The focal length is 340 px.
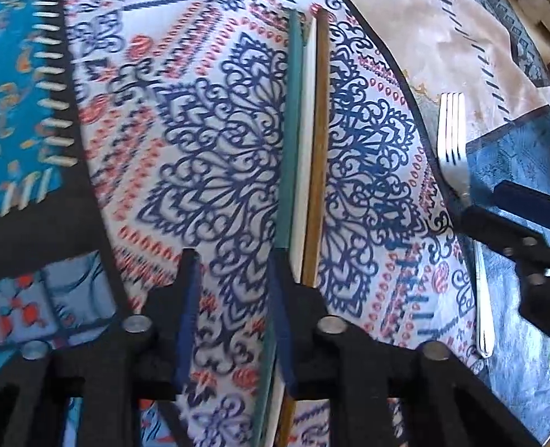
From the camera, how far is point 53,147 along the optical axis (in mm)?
125

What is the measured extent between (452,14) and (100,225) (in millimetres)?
281

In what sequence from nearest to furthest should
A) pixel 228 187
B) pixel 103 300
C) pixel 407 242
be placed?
1. pixel 103 300
2. pixel 228 187
3. pixel 407 242

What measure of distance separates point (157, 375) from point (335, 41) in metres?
0.179

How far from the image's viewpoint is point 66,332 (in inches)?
4.62

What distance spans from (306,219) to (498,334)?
0.502 ft

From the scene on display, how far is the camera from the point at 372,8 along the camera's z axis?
18.4 cm

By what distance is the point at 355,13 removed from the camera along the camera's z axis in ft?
0.586

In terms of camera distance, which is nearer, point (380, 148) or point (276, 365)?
point (276, 365)

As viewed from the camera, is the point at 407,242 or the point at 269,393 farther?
the point at 407,242

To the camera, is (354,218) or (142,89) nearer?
(142,89)

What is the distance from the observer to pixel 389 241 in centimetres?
16.2

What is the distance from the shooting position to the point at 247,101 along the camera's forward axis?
5.97 inches

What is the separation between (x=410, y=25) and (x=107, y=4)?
0.190 m

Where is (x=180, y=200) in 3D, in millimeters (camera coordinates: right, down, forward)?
(-39, -9, 138)

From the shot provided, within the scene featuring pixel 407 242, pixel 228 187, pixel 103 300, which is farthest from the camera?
pixel 407 242

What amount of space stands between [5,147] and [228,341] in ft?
0.432

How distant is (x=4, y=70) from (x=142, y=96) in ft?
0.265

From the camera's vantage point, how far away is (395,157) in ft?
0.551

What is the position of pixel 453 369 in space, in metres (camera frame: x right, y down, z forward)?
(0.043, 0.036, 0.069)

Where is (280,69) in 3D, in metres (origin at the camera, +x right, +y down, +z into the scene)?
(0.004, -0.077, 0.159)

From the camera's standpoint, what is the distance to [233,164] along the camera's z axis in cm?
14.6

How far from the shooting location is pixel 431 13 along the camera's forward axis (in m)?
0.200
